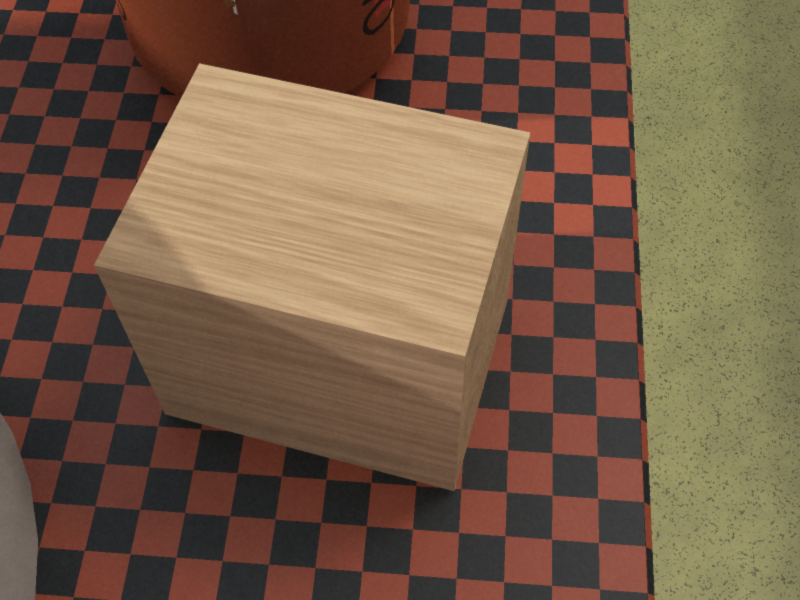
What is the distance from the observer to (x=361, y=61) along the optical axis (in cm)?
29.3

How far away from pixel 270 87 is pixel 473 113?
0.094 metres

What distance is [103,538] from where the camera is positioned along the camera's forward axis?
0.779 feet

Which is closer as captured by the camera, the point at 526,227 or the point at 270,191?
the point at 270,191

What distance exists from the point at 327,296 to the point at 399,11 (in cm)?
13.2

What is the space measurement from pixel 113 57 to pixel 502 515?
0.179 meters

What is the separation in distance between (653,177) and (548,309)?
112.2cm

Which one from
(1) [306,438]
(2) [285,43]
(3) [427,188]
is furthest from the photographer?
(2) [285,43]

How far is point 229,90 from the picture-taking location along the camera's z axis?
220mm

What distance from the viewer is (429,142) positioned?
8.35 inches

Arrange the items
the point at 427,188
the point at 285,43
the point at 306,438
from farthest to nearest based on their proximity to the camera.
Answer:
the point at 285,43 > the point at 306,438 > the point at 427,188

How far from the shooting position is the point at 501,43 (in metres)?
0.315

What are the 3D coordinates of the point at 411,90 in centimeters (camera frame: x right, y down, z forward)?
(0.3, -6.1, 30.6)

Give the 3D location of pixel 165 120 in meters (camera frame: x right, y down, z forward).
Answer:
(-0.067, -0.051, 0.301)

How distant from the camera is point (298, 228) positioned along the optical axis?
201mm

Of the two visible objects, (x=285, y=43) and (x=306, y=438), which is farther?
(x=285, y=43)

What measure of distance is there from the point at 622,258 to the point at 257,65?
108 millimetres

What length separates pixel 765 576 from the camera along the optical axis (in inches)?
42.29

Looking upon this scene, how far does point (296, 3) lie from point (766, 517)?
3.230 feet

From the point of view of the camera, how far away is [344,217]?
203 mm

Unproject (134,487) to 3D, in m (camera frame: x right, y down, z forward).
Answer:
(-0.061, 0.043, 0.244)

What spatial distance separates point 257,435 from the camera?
248 mm
